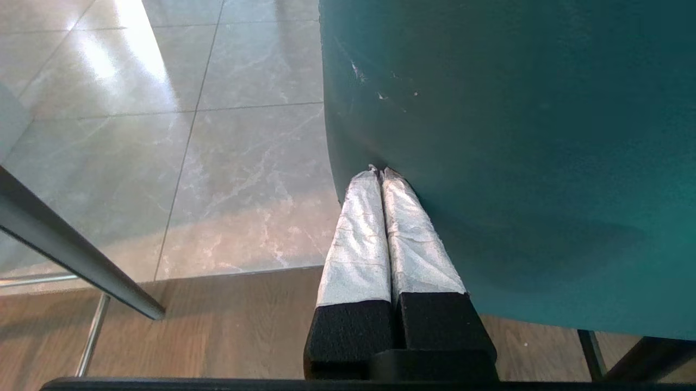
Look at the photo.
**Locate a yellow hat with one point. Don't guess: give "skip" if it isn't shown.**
skip

